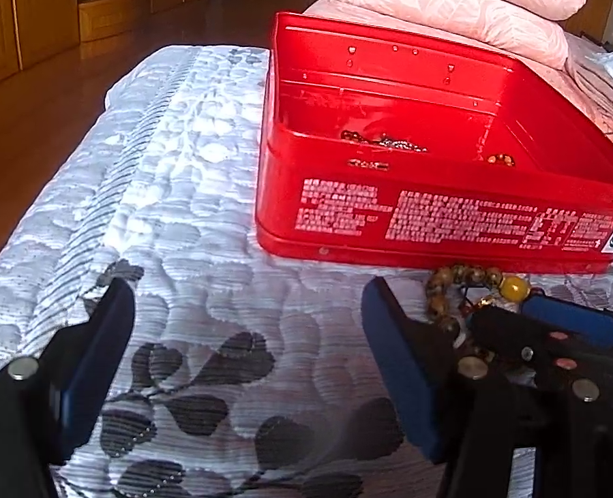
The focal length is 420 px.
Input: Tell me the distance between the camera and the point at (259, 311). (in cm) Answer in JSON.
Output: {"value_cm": 17.9}
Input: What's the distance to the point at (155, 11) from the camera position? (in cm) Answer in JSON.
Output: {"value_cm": 200.2}
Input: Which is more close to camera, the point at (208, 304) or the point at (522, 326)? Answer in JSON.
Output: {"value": "point at (522, 326)"}
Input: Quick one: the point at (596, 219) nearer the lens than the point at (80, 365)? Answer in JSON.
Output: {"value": false}
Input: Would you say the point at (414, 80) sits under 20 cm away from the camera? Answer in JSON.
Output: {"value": false}
